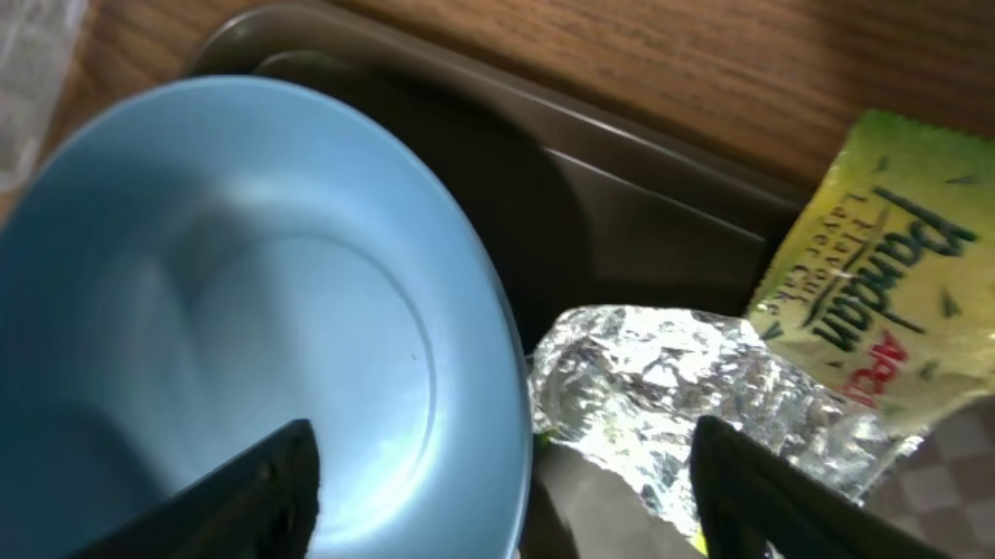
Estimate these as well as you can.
To widen the gripper's gap from the large brown serving tray seen at column 619, row 218, is a move to the left or to the right needed?
=> Left
The yellow-green wrapper seen at column 872, row 309 is where the large brown serving tray seen at column 619, row 218 has to end up. Which way does it move, left or right?
=> Right
Relative to the photo, should the large brown serving tray seen at column 619, row 218 be pushed down or up so it arrives at the yellow-green wrapper seen at column 872, row 309?
=> Down
Is the gripper's fingertip position past the yellow-green wrapper seen at column 872, row 309 after moving 70 mm forward? Return a boolean.
=> True
